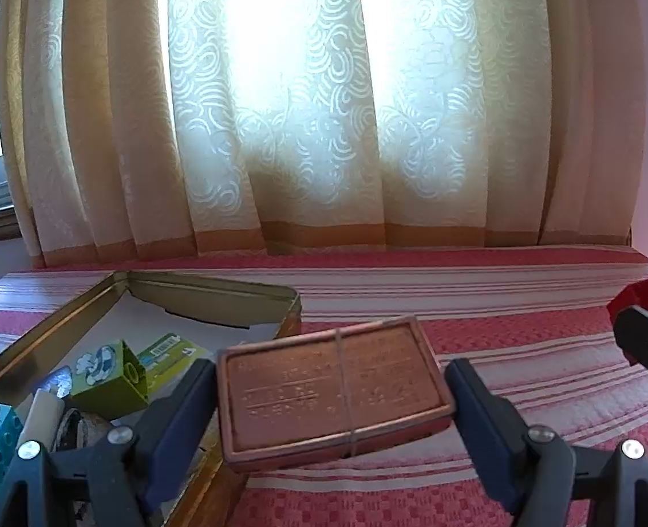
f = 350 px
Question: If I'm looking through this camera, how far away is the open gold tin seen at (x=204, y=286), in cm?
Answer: It's 29 cm away.

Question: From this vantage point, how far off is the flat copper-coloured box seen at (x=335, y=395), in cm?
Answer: The camera is 10 cm from the flat copper-coloured box seen at (x=335, y=395).

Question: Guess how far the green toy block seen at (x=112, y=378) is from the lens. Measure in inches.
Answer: Its depth is about 6 in.

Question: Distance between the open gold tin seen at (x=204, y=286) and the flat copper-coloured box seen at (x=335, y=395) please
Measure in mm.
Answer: My estimate is 216 mm.

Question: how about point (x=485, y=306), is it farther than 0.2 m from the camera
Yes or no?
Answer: yes

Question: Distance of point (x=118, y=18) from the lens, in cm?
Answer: Around 29 cm.

